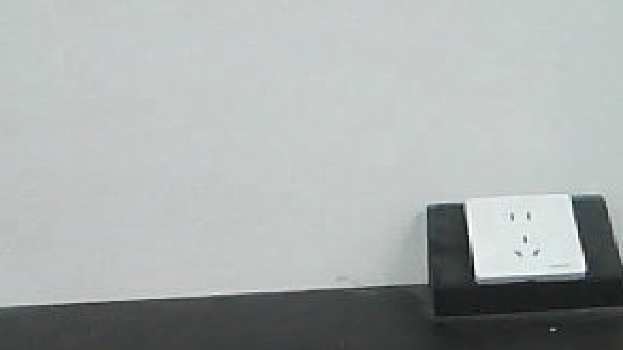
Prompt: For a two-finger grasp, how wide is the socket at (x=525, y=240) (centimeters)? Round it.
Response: Around 9 cm across.

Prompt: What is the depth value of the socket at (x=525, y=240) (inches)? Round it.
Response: It's roughly 32 in from the lens.

